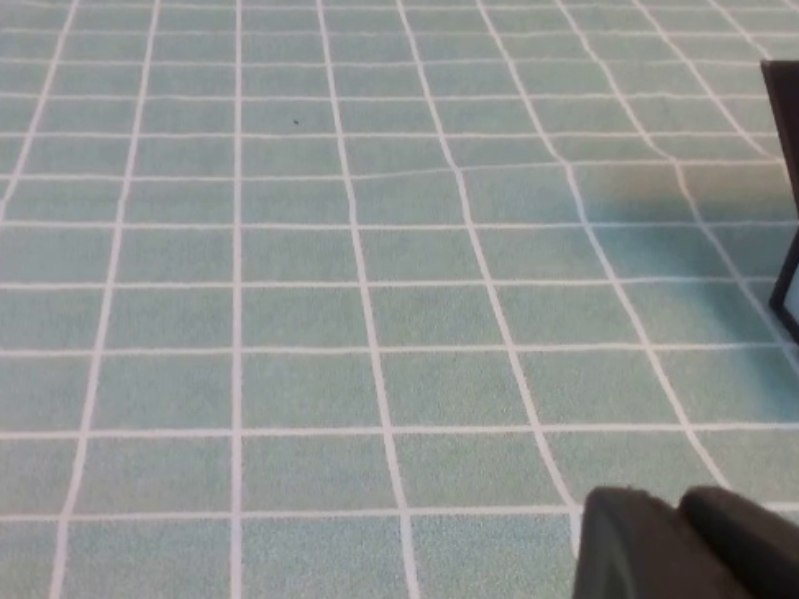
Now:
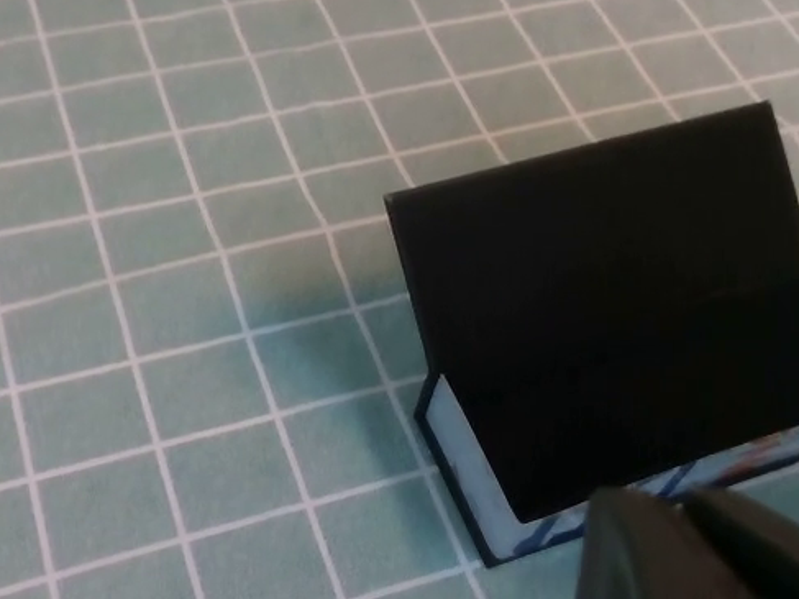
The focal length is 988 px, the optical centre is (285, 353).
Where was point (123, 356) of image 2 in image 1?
[461, 222]
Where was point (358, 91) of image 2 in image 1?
[705, 92]
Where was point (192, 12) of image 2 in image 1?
[547, 33]
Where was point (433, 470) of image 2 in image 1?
[792, 346]
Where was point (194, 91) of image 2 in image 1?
[545, 75]
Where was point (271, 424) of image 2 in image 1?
[608, 286]
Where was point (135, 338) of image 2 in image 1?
[473, 211]
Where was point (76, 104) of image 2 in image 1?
[435, 72]
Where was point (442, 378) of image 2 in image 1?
out of view
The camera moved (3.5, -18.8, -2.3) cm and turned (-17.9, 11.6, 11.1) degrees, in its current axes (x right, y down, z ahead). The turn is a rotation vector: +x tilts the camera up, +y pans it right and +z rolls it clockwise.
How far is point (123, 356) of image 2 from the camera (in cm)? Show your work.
Match in image 1: (461, 222)
Lens distortion: small
With the camera's turn undone = (461, 222) rotated by (17.9, -11.6, -11.1) degrees = (203, -128)
Parallax in y = -128 - 356 = -484 px
Pixels from centre = -128 - 353 = -481 px
Depth = (focal length × move down - pixels from centre × move ahead) / parallax = (988 × (-18.8) - (-481) × (-2.3)) / (-484) = (-18574.4 - 1106.3) / (-484) = -19680.7 / (-484) = 40.7 cm
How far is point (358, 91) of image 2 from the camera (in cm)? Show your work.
Match in image 1: (705, 92)
Lens distortion: small
With the camera's turn undone = (705, 92) rotated by (17.9, -11.6, -11.1) degrees = (437, -319)
Parallax in y = -319 - 91 = -410 px
Pixels from centre = -319 - 353 = -672 px
Depth = (focal length × move down - pixels from centre × move ahead) / parallax = (988 × (-18.8) - (-672) × (-2.3)) / (-410) = (-18574.4 - 1545.6) / (-410) = -20120 / (-410) = 49.1 cm
